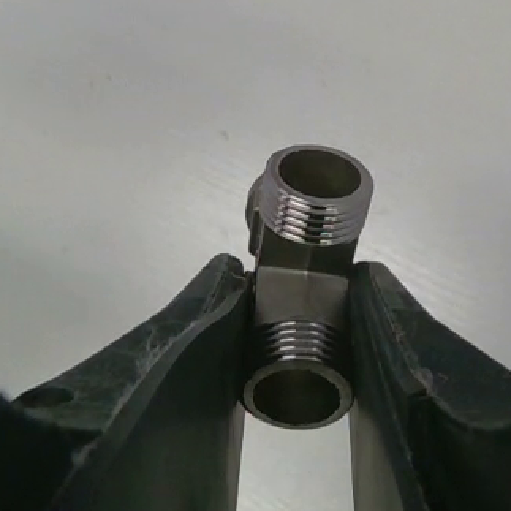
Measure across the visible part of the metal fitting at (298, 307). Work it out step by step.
Physical size ≈ 5.4 cm
Edges: (288, 427), (314, 145)
Size in pixels = √((314 - 288)² + (427 - 145)²) = 283 px
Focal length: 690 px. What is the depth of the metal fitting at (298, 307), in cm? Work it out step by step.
Depth = focal length · physical size / size in pixels = 690 · 5.4 / 283 = 13.2 cm
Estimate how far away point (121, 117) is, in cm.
43.4
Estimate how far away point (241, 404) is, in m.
0.122
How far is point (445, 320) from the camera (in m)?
0.369
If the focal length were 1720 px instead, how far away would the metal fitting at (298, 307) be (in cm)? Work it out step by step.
Depth = focal length · physical size / size in pixels = 1720 · 5.4 / 283 = 32.8 cm
